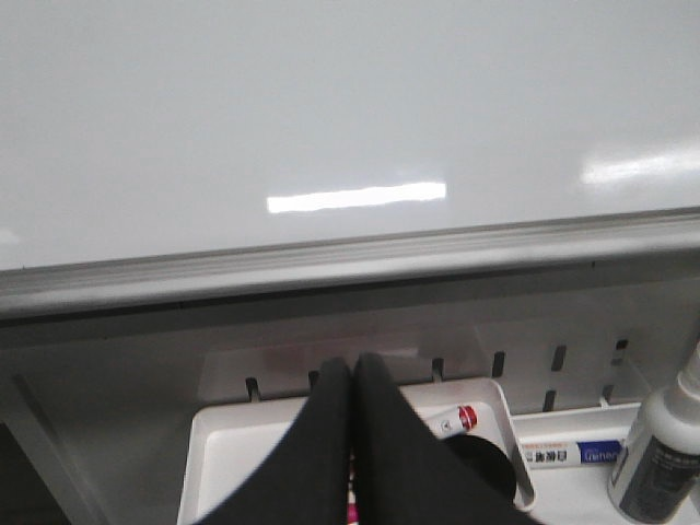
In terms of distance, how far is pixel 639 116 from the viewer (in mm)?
252

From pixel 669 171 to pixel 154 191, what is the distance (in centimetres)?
24.1

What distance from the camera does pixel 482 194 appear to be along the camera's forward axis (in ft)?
0.827

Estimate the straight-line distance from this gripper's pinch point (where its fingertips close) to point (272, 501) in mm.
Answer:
53

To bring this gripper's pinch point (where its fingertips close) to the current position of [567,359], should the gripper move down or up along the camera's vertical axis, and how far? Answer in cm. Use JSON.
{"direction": "down", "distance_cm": 4.2}

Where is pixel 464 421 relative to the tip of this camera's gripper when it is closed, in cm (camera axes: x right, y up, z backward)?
(7.3, -8.2, -24.3)

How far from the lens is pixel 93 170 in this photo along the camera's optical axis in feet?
0.802

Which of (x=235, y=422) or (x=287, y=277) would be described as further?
(x=235, y=422)

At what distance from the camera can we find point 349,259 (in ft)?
0.823

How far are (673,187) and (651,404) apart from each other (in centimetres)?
14.1

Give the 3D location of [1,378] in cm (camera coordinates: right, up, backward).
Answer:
(-20.6, -7.5, -31.5)

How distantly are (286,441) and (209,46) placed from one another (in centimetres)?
21.0

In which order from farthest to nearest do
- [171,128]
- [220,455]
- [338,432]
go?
[220,455] > [171,128] > [338,432]

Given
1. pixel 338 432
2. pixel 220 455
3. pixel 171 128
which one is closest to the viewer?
pixel 338 432

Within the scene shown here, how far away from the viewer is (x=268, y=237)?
0.821 feet

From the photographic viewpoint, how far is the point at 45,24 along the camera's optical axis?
23.8 cm

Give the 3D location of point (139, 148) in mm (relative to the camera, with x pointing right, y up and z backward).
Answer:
(-98, 47, -245)

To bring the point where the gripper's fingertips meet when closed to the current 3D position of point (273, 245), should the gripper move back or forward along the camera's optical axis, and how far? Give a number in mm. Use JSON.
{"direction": "forward", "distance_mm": 133}

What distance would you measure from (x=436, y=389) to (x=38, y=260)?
0.822ft

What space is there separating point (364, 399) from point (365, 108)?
180 millimetres

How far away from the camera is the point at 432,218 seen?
9.93 inches

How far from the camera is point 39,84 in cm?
24.0

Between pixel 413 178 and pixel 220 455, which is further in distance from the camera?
pixel 220 455

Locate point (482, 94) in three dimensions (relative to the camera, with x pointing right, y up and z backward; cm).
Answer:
(6.0, 7.2, -24.9)

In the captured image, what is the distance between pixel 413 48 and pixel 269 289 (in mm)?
130

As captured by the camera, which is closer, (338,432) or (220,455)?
(338,432)

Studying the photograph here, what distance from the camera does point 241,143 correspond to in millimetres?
247
